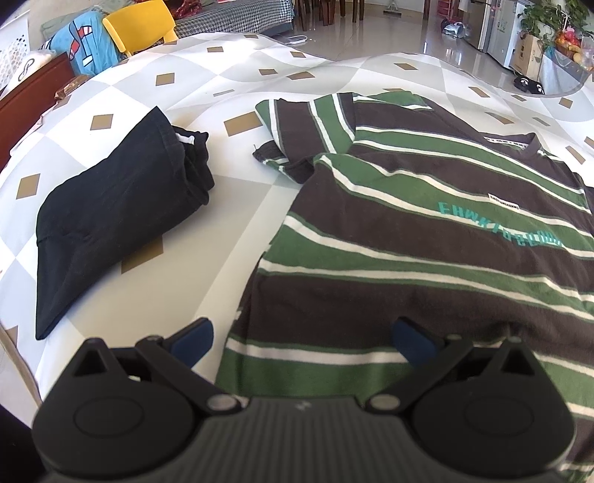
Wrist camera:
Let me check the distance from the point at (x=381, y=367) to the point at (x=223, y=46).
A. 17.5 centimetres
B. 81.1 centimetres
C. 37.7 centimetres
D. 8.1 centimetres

B. 81.1 centimetres

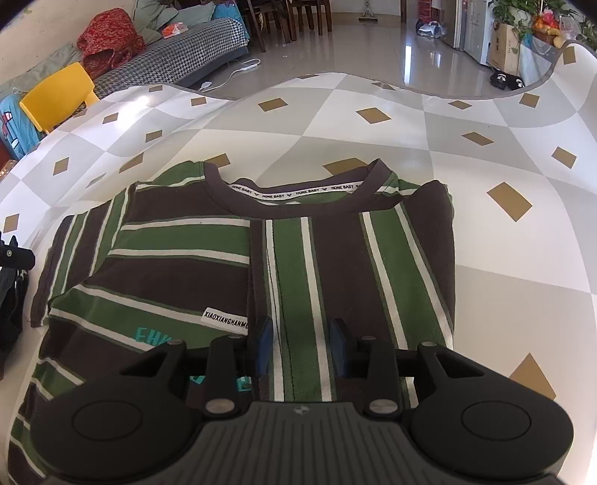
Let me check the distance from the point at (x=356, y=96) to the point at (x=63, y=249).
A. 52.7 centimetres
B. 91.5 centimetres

A. 52.7 centimetres

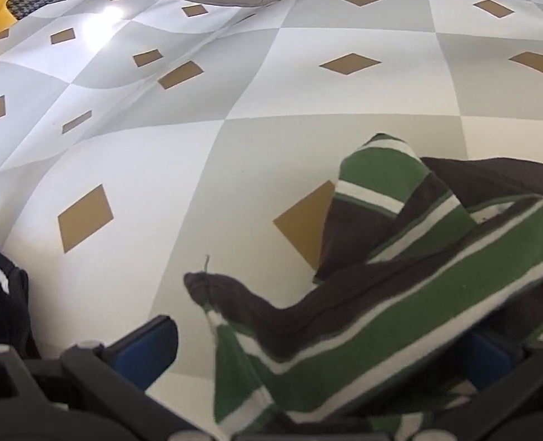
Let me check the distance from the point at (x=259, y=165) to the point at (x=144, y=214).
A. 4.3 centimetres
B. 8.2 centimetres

B. 8.2 centimetres

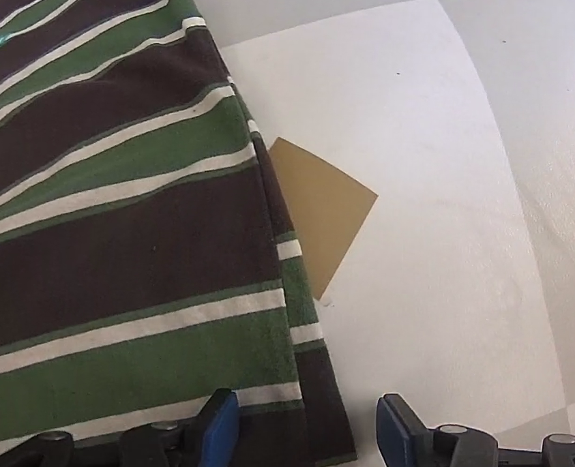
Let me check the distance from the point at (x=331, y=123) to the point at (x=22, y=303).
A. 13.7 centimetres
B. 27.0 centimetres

A. 13.7 centimetres

